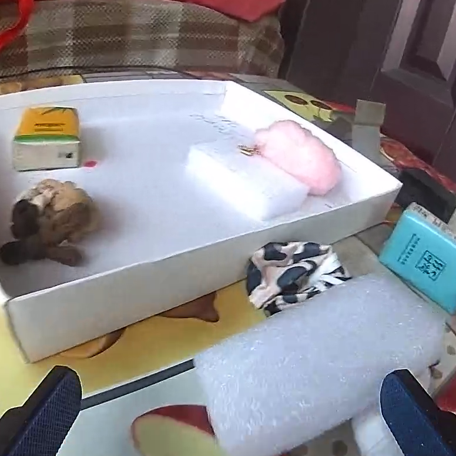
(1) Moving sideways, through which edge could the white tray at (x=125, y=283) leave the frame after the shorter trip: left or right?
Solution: left
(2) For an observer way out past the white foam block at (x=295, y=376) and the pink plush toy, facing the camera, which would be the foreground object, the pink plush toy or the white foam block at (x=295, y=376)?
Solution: the pink plush toy
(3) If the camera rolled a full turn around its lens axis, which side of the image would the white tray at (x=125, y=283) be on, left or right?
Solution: left
